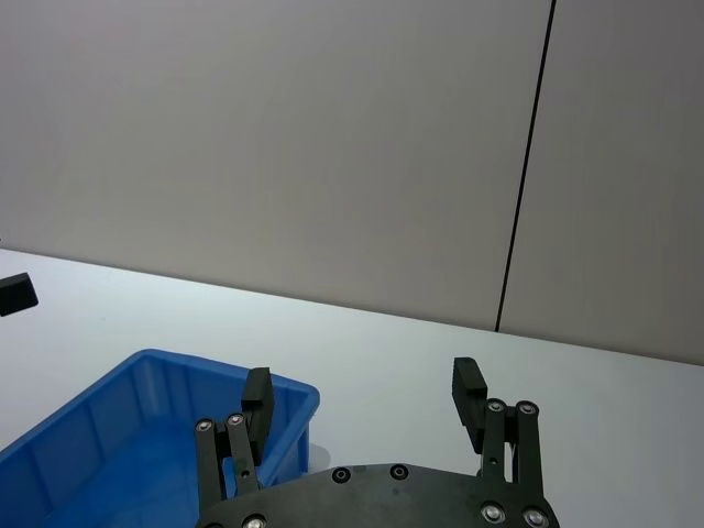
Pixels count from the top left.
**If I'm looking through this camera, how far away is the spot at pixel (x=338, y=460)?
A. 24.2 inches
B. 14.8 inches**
B.

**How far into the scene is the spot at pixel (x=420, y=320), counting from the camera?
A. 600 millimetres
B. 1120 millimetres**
A.

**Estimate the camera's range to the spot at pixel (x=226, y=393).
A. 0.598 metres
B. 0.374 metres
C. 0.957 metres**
B.

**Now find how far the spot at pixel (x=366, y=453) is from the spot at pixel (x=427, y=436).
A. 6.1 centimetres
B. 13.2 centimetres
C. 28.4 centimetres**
A.

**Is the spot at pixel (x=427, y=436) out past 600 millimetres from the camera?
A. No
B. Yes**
A.

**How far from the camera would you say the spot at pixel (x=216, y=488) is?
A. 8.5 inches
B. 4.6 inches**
B.

